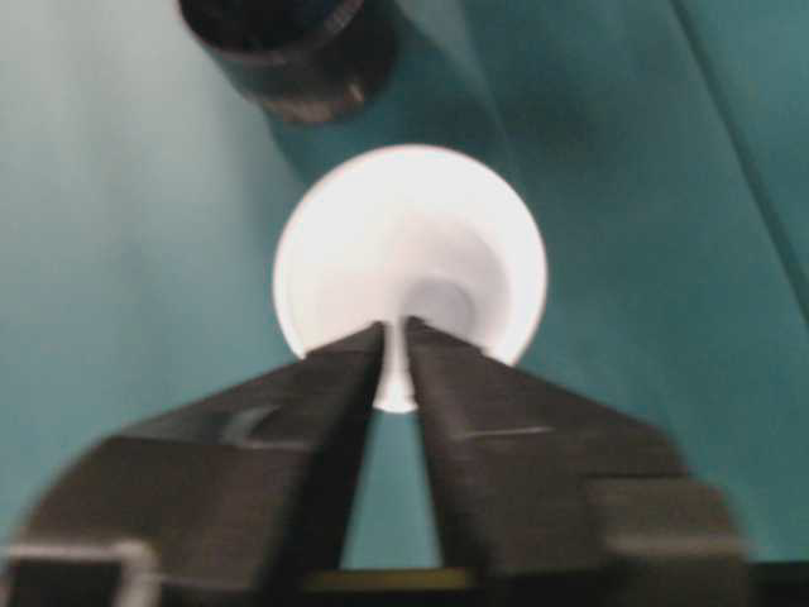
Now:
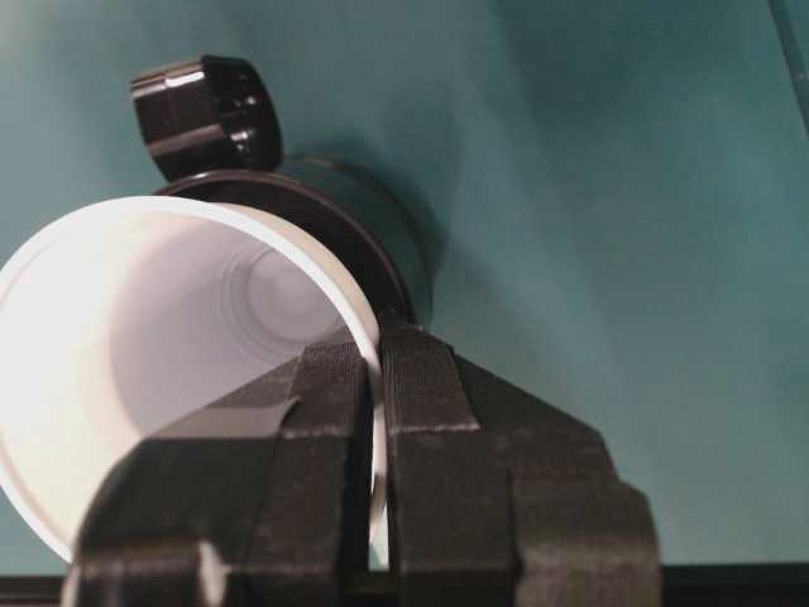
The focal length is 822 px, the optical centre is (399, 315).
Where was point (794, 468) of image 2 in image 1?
[659, 170]
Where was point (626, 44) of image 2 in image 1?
out of view
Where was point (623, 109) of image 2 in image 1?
out of view
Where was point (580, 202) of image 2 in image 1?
out of view
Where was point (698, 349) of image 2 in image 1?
[580, 80]
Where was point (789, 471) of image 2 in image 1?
[655, 173]
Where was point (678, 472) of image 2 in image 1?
[569, 175]
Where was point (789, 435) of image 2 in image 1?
[652, 144]
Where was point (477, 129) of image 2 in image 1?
out of view
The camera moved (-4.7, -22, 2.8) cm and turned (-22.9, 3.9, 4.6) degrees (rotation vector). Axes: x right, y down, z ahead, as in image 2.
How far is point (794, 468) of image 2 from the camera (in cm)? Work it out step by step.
Match in image 1: (659, 170)
Lens distortion: small
Corrected for the turn = (659, 170) rotated by (22.9, -3.9, -4.6) degrees = (609, -232)
Disparity in y = -232 - 468 = -700 px
Pixels from centre = -232 - 315 = -547 px
Depth = (focal length * move down - pixels from centre * move ahead) / disparity = (822 * (-22) - (-547) * 2.8) / (-700) = (-18084 - (-1531.6)) / (-700) = -16552.4 / (-700) = 23.6 cm
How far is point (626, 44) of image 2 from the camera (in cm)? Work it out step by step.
Match in image 1: out of view, so can't triangulate
Depth ≈ 21.3 cm
